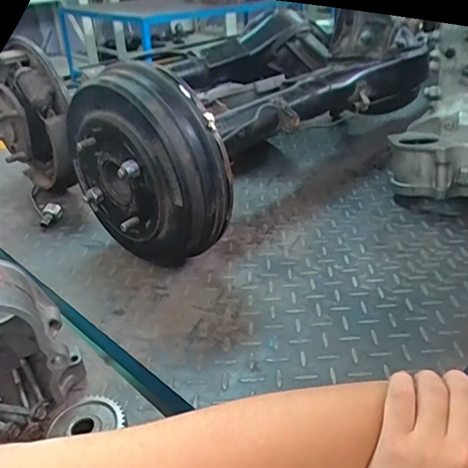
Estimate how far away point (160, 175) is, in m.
0.588
